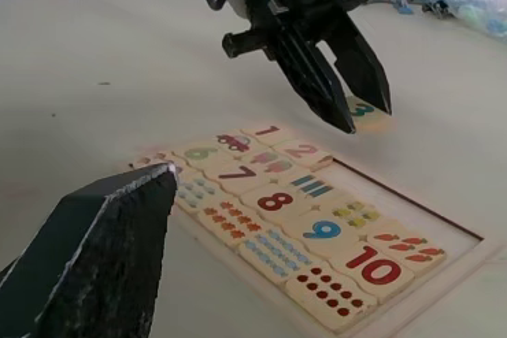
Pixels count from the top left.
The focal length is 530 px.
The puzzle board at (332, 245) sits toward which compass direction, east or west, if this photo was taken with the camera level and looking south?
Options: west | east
west
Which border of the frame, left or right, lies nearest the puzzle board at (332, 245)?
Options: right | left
right
